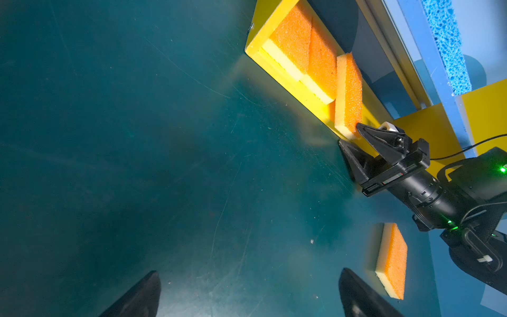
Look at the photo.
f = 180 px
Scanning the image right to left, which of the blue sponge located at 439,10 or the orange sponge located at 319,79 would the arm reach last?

The orange sponge

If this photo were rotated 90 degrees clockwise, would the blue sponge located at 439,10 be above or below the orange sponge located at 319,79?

Below

